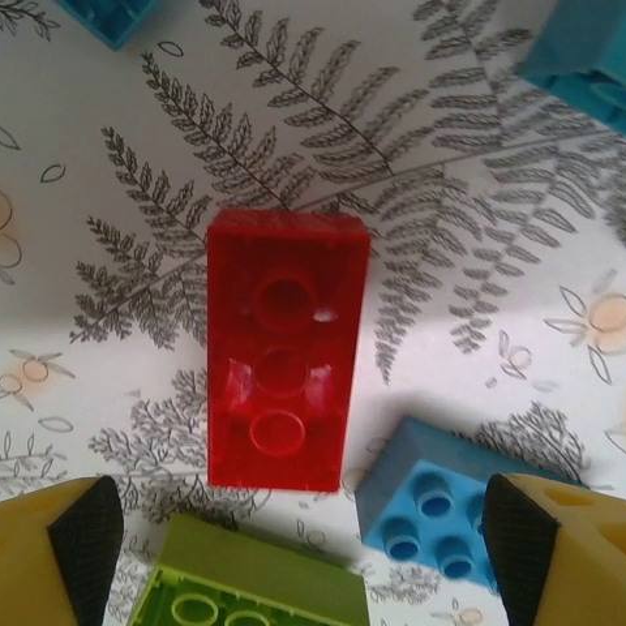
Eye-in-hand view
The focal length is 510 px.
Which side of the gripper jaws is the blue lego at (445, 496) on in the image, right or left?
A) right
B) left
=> A) right
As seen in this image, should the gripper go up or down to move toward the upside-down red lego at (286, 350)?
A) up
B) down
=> A) up
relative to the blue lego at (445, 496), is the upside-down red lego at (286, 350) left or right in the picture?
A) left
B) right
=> A) left
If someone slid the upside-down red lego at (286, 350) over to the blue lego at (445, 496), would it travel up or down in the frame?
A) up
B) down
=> B) down
